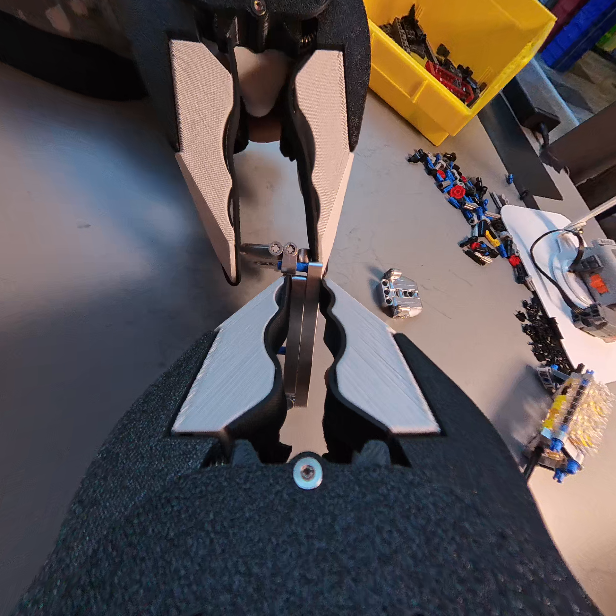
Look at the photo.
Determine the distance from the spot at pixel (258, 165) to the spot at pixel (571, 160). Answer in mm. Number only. 2540
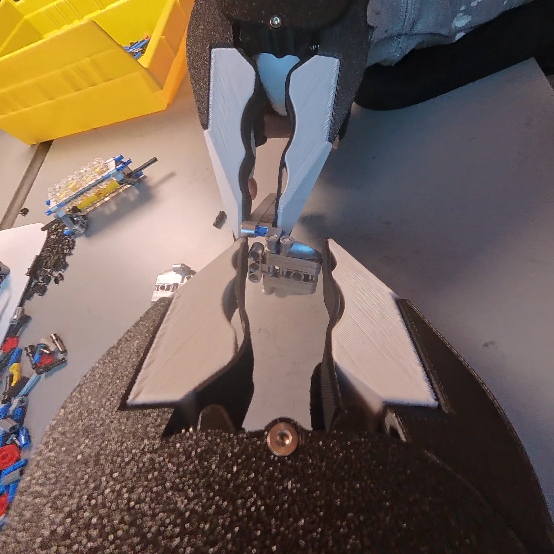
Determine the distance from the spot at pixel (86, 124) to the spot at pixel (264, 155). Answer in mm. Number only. 296
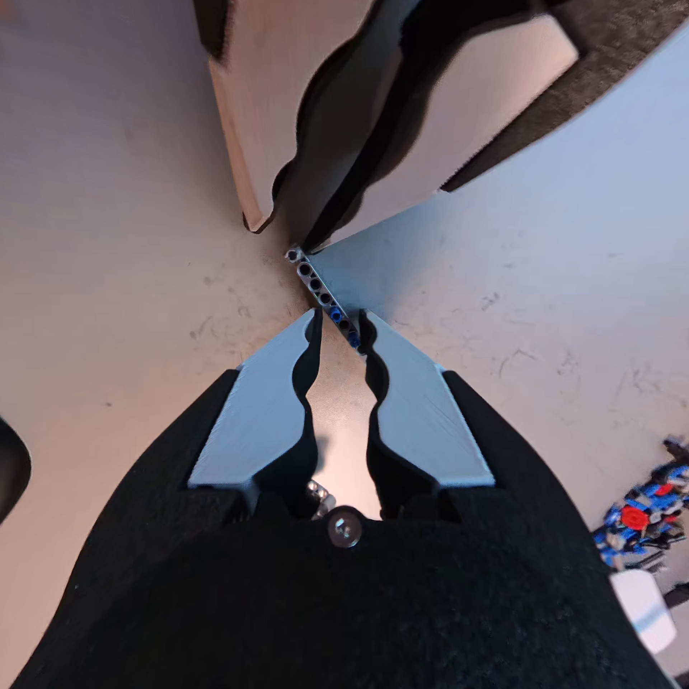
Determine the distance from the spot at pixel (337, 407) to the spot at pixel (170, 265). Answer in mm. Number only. 116
